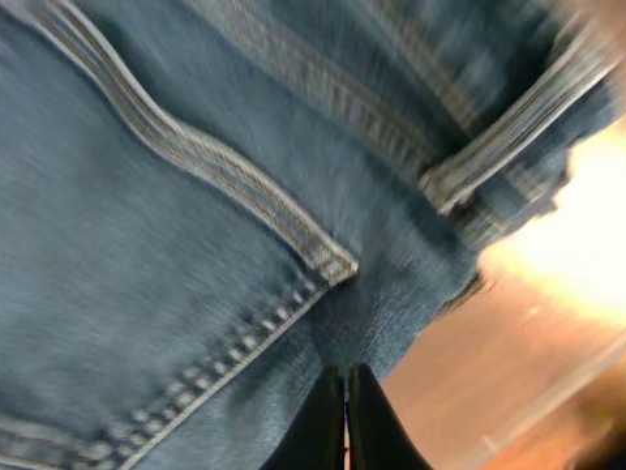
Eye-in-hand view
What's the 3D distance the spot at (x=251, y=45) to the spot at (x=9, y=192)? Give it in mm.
About 97 mm.
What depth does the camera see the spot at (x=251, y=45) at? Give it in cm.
About 14.6 cm.
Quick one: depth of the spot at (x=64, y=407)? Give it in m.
About 0.172 m.
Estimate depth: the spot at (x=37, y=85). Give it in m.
About 0.143 m.
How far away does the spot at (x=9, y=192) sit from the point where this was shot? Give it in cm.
About 15.4 cm.
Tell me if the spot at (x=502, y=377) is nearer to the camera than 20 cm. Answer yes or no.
No.
